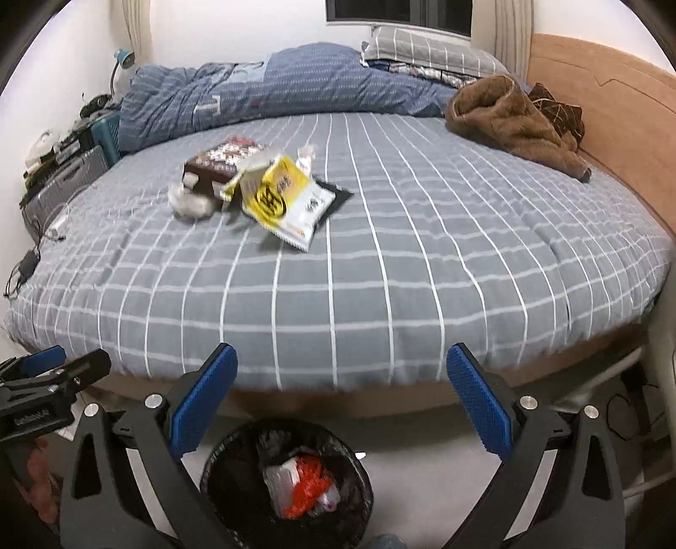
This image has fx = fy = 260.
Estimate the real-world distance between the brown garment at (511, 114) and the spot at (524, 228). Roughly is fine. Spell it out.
four hundred ninety-four millimetres
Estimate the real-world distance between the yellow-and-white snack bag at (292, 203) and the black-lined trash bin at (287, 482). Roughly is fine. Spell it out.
five hundred seventy-six millimetres
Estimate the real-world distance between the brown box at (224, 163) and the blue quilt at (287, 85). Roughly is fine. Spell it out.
six hundred eighty-one millimetres
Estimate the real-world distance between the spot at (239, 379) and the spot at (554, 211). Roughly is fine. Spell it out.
five hundred six millimetres
